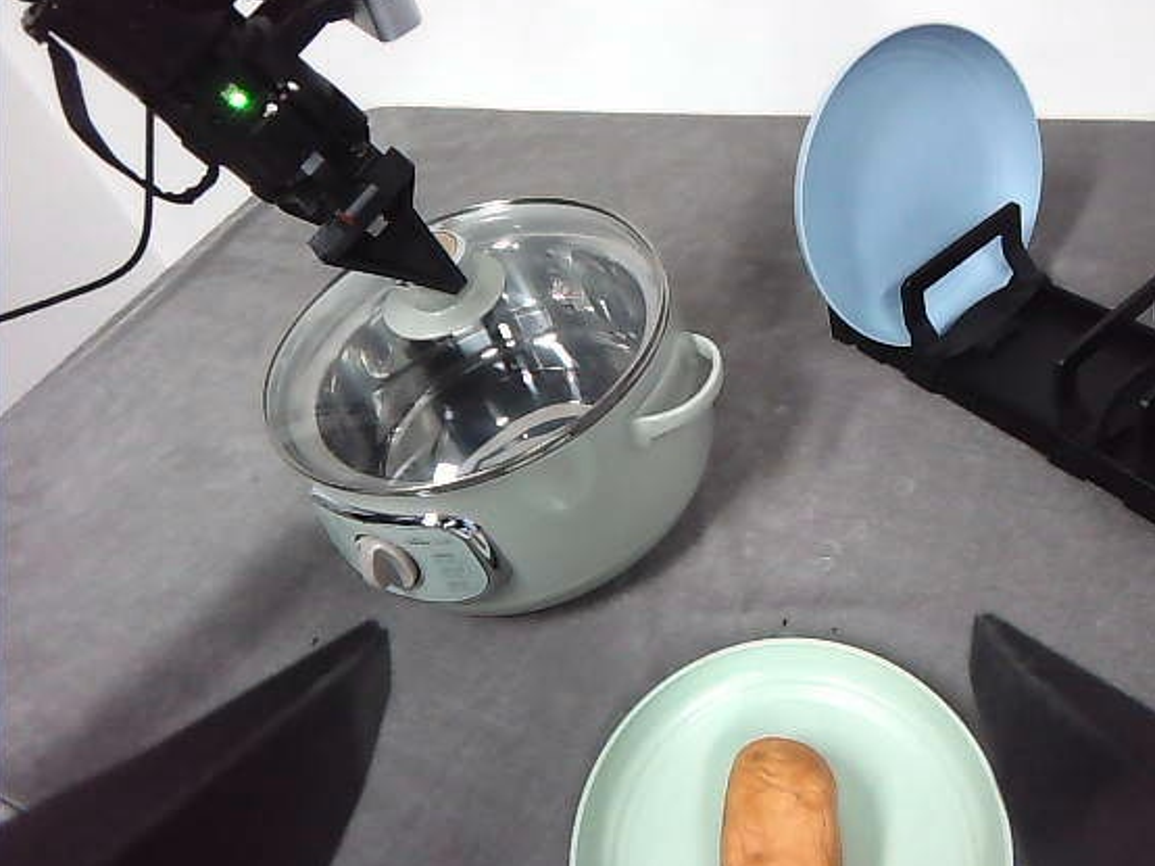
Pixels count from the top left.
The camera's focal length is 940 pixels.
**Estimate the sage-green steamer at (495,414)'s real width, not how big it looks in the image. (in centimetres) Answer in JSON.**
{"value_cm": 22.8}

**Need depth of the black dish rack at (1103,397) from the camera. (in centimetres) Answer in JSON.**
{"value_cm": 56.9}

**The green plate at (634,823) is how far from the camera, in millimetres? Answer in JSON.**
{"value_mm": 465}

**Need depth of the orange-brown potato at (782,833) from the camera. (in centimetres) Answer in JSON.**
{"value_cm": 40.4}

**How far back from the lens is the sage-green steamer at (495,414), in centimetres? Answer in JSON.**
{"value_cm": 64.8}

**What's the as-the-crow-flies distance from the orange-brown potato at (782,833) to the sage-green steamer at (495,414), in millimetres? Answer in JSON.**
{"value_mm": 349}

